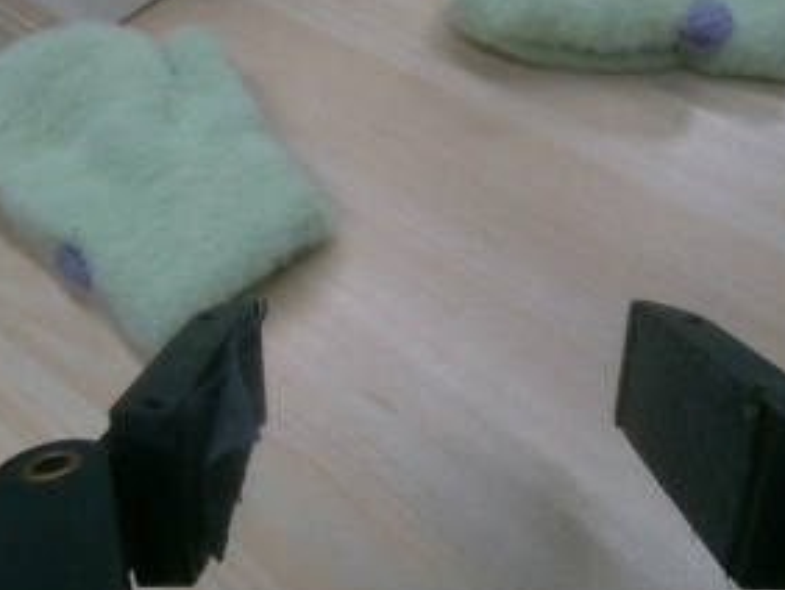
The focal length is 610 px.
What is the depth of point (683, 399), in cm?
8.2
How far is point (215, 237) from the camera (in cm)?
15.1
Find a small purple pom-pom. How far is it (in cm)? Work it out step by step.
Pixel: (708, 23)
Edges: (696, 49), (720, 2)
Size in the image = √((720 − 696)² + (49 − 2)²) = 53 px
Real size ≈ 1.4 cm
Distance = focal length × real size / size in the image = 610 × 1.4 / 53 = 16.1 cm
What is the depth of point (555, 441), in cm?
13.4
